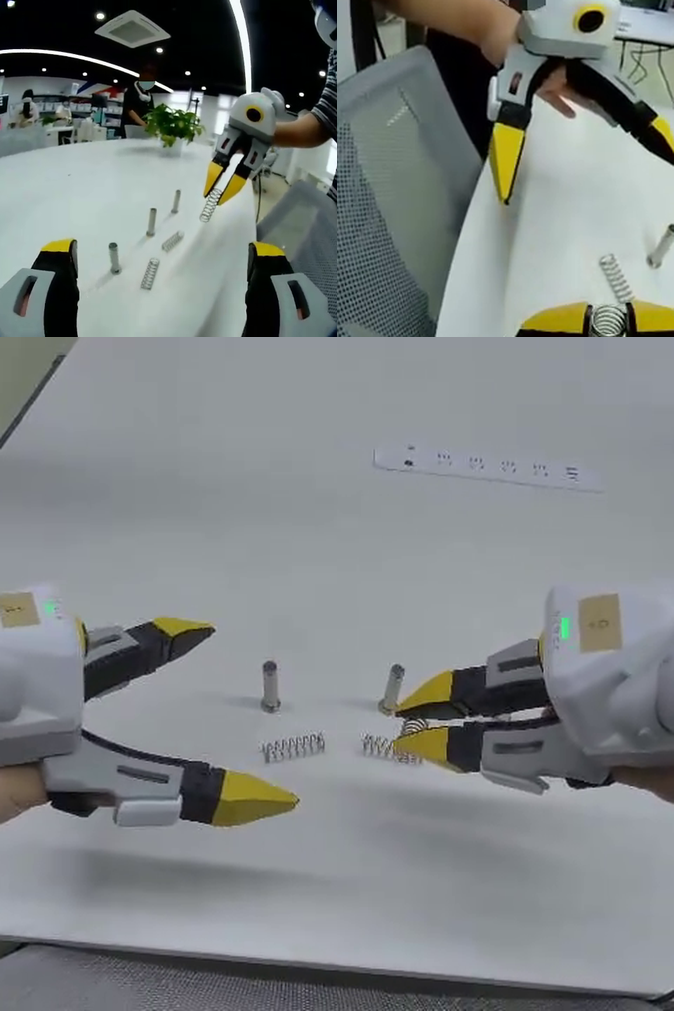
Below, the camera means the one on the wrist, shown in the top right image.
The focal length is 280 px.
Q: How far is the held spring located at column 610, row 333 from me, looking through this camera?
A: 10.0 cm
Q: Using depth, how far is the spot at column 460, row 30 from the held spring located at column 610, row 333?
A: 28.4 cm
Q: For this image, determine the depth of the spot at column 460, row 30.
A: 26.5 cm
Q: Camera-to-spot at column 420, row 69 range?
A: 29.0 cm
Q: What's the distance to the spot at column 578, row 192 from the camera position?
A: 32.4 cm
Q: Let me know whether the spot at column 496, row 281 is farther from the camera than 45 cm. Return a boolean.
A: false
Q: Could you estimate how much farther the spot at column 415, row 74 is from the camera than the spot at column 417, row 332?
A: 6.2 cm
